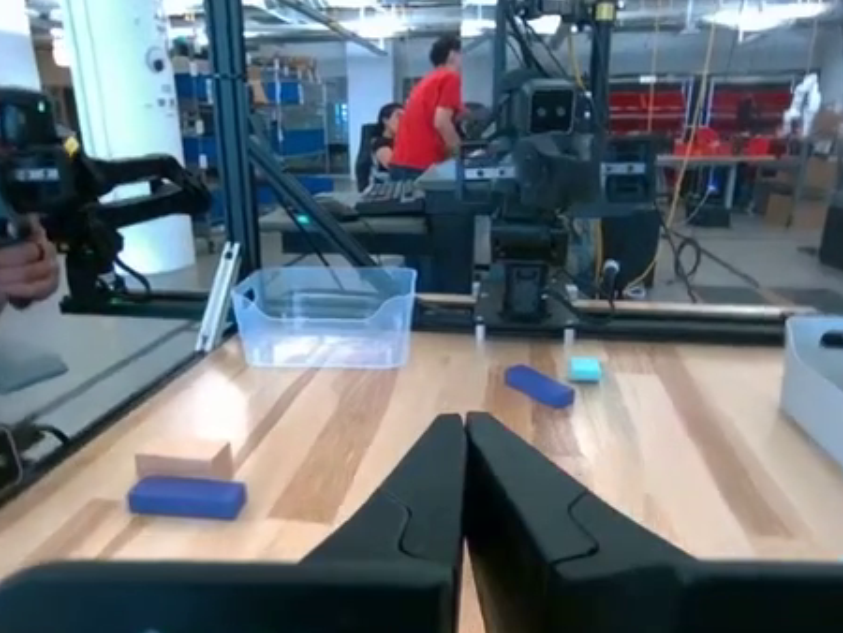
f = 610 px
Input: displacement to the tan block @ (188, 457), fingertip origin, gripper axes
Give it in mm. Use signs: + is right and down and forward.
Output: -164, 171, 271
